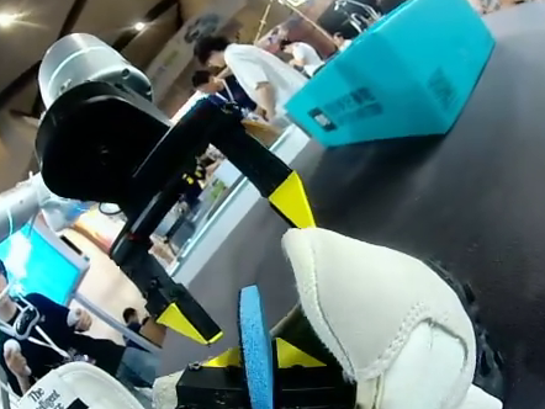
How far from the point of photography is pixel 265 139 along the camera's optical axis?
1.38m

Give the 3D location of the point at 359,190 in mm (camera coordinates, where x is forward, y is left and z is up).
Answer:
(331, -114, 21)

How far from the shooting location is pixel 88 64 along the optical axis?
0.16 meters

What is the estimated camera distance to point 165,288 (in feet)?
0.49

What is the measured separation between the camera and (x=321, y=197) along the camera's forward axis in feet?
1.38

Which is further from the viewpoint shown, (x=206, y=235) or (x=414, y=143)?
(x=206, y=235)

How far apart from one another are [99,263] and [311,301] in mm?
4714

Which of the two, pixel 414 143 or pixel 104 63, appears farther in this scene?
pixel 414 143

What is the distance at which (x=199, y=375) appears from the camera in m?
0.07

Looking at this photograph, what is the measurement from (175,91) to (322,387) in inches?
274.56

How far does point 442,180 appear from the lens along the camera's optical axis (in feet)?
0.69

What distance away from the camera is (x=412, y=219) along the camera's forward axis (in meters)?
0.21

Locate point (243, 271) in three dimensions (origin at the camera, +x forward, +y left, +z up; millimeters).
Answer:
(467, 54, -124)

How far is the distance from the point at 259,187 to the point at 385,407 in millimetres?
114

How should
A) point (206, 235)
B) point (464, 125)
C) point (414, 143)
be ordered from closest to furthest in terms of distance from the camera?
1. point (464, 125)
2. point (414, 143)
3. point (206, 235)

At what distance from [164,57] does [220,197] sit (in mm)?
6109

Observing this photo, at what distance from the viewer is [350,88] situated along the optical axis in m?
0.33

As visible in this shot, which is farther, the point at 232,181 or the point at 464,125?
the point at 232,181

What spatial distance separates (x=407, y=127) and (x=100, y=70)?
34.7 cm

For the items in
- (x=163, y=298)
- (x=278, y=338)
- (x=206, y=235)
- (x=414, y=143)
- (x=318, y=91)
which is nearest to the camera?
(x=278, y=338)

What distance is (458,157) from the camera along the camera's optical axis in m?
0.21

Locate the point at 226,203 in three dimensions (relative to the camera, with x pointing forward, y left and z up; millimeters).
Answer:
(1254, 224, 5)

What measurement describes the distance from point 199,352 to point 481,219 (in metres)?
0.42
